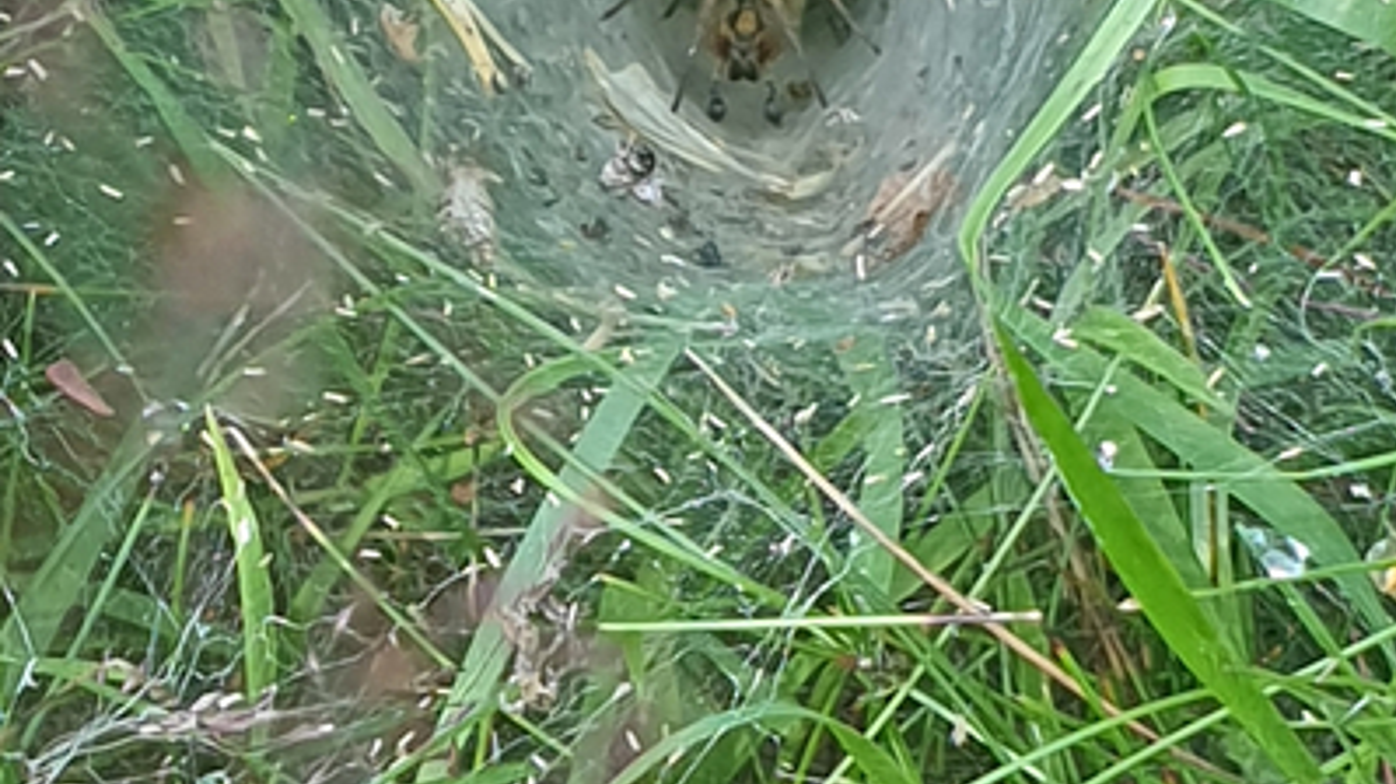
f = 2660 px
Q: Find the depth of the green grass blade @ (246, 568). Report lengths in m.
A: I'd estimate 0.208 m.
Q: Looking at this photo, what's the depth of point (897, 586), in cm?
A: Close to 20.8 cm.
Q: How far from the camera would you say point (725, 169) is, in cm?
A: The camera is 24.0 cm from point (725, 169).
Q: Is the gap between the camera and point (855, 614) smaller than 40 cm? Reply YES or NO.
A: YES.
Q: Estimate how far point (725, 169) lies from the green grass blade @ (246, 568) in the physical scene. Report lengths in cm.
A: It comes to 5.9 cm.
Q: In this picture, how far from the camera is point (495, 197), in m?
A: About 0.220 m.
